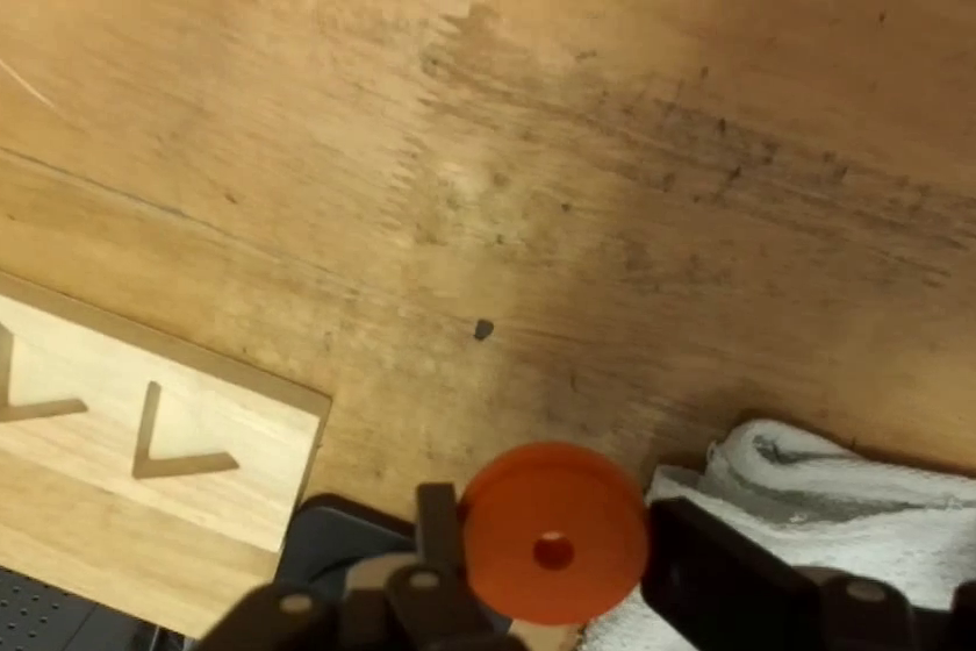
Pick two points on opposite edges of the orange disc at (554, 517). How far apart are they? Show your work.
Real size ≈ 3.5 cm
Edge pixels: (554, 442), (554, 626)
Size in the image = 626 - 442 = 184 px
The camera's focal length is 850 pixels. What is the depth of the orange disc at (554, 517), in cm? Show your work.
Depth = focal length × real size / size in the image = 850 × 3.5 / 184 = 16.2 cm
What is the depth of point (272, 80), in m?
0.213
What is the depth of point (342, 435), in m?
0.257
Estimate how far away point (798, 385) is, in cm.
22.4
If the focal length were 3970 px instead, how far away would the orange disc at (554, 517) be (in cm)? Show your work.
Depth = focal length × real size / size in the image = 3970 × 3.5 / 184 = 75.5 cm
